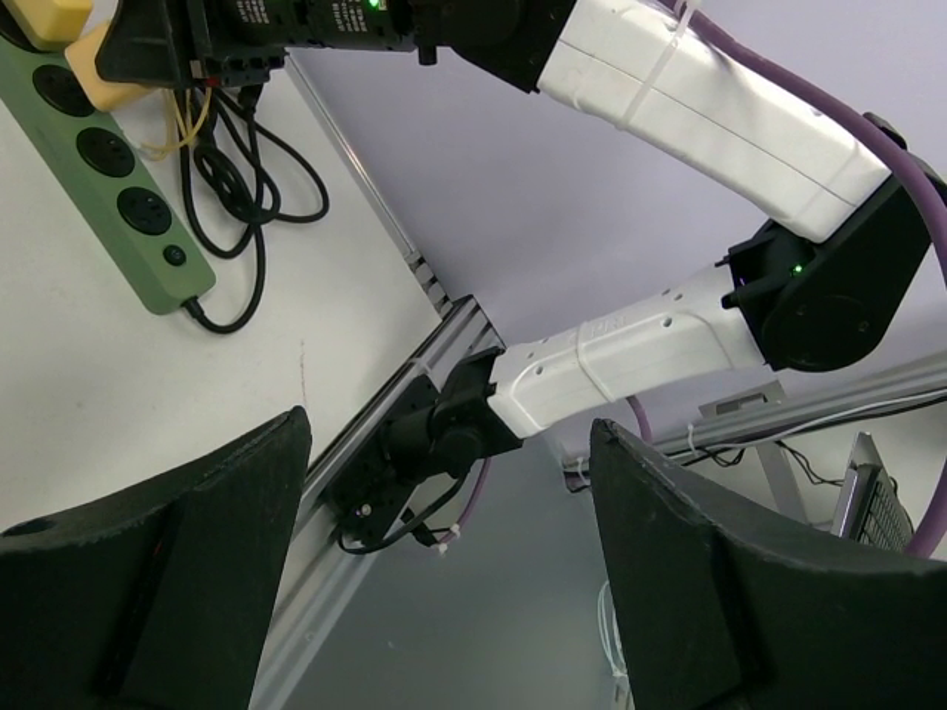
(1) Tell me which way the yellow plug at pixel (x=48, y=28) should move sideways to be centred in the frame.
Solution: right
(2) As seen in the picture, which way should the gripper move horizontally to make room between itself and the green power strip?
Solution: right
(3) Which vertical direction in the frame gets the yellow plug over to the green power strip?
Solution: down
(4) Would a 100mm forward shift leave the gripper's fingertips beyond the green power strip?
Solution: nope
